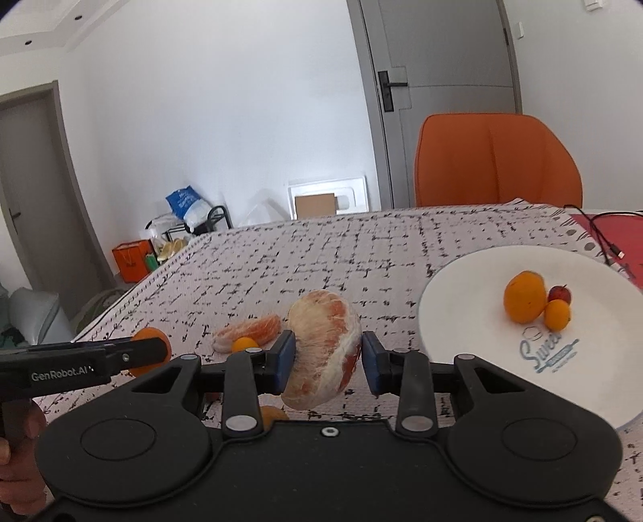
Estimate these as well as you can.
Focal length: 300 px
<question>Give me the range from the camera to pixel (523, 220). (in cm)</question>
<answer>about 36.4cm</answer>
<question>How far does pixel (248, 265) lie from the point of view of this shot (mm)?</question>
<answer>about 402mm</answer>
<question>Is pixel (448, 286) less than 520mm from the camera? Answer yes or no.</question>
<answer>yes</answer>
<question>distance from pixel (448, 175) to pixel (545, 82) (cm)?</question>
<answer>about 100.8cm</answer>
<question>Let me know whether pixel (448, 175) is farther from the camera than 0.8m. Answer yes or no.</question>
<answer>no</answer>
